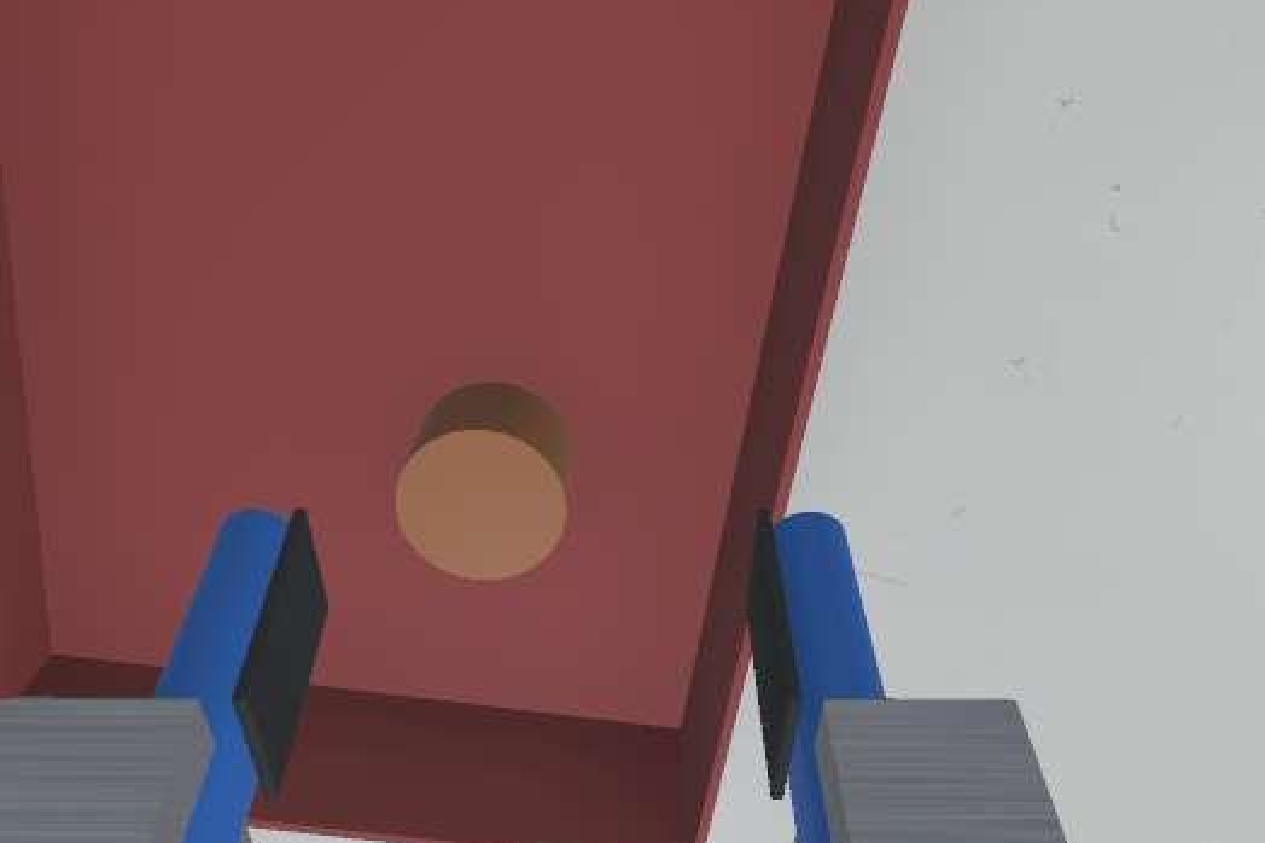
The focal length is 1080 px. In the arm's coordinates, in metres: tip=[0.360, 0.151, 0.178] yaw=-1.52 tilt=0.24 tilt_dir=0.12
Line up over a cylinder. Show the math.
Cylinder: at (486, 481)
Spot straight below the gripper: (569, 326)
Error right in the picture ~ -0.017 m
Error up in the picture ~ -0.027 m
Picture right, in the arm's axes = (cos(yaw), sin(yaw)) = (cos(-1.52), sin(-1.52)) = (0.051, -0.999)
Picture up, in the arm's axes = (-sin(yaw), cos(yaw)) = (0.999, 0.051)
Move = error right * picture right + error up * picture up = -0.017 * (0.051, -0.999) + (-0.027) * (0.999, 0.051) = (-0.028, 0.016) m
Goal = tip + move = (0.360, 0.151) + (-0.028, 0.016) = (0.332, 0.167) m
Length of the move = sqrt((-0.028)**2 + 0.016**2) = 0.032 m
Lined up to begin with (within 0.02 m)? 0.032 >= 0.02, so no
